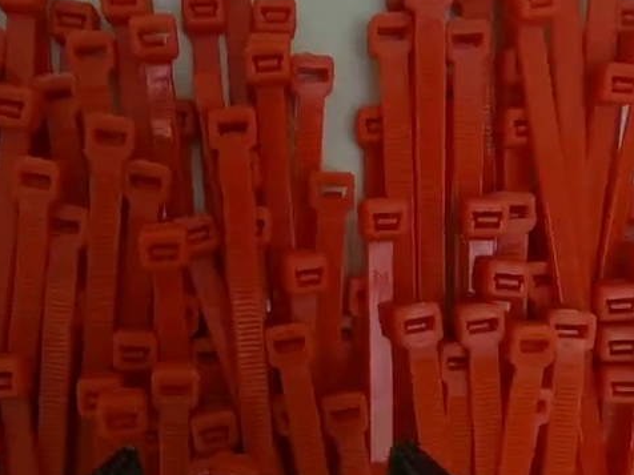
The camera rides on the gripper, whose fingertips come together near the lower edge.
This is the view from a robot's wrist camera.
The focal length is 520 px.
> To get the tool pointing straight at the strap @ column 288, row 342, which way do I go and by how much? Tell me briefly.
Jog 0.5 cm to the right and 1.5 cm up.
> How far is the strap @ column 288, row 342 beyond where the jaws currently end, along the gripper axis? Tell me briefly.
Around 2.0 cm to go.
